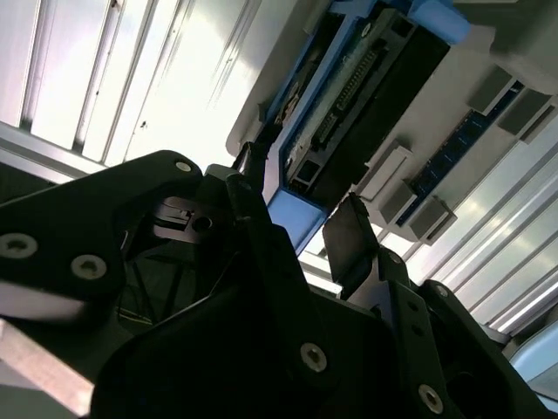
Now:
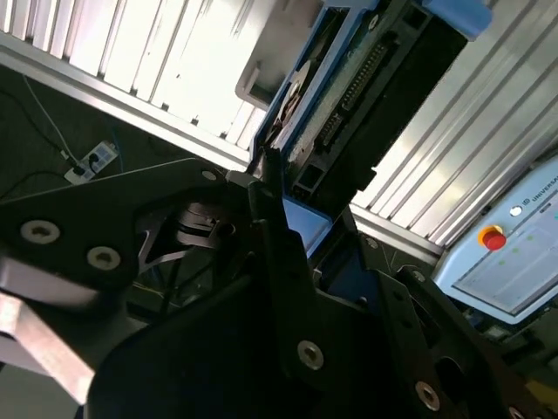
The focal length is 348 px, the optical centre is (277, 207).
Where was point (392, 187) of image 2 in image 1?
[448, 266]
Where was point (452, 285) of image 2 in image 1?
hidden
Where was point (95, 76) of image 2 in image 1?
[17, 127]
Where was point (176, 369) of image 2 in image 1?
on the gripper
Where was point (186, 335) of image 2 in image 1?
on the gripper
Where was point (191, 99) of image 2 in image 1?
hidden
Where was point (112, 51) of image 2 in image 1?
[39, 90]
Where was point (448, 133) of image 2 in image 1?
[534, 198]
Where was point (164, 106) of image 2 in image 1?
hidden
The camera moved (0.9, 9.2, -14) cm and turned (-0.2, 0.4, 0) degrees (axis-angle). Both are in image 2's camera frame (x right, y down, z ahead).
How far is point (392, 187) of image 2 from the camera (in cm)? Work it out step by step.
Same point in image 1: (448, 266)
Lens distortion: small
Corrected for the turn = (448, 266) rotated by (0.2, -0.4, 0) degrees = (445, 265)
Shift in y = 265 - 187 = 78 px
Pixels from centre = 265 - 207 = 58 px
Depth = (focal length * move down - pixels from centre * move ahead) / shift = (348 * 9.2 - 58 * (-14)) / 78 = (3201.6 - (-812)) / 78 = 4013.6 / 78 = 51.5 cm
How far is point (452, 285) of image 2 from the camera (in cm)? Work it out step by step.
Same point in image 1: hidden, so can't triangulate
Estimated depth: about 56.9 cm
